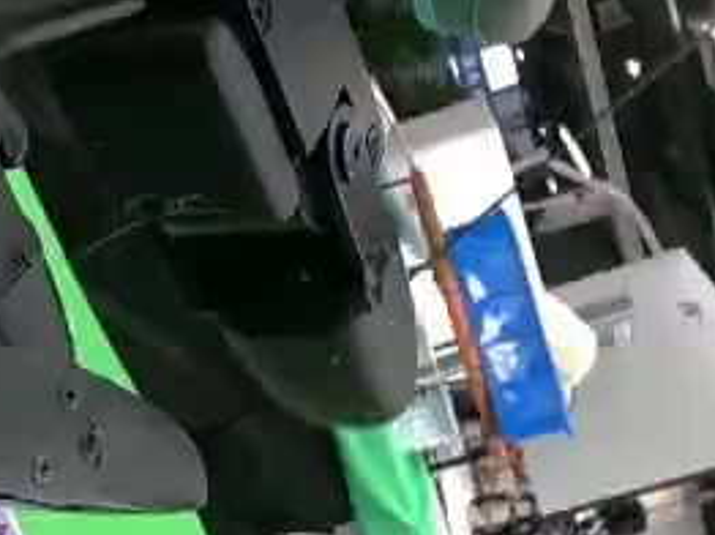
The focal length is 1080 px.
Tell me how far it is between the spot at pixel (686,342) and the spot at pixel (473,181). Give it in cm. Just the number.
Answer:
77.4
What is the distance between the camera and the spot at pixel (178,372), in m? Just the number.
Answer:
1.027
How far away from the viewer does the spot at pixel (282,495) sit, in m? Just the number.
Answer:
1.084
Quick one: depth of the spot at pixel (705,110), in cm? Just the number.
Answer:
688.3
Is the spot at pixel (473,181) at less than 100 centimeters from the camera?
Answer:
No.
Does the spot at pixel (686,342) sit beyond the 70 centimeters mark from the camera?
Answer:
Yes.
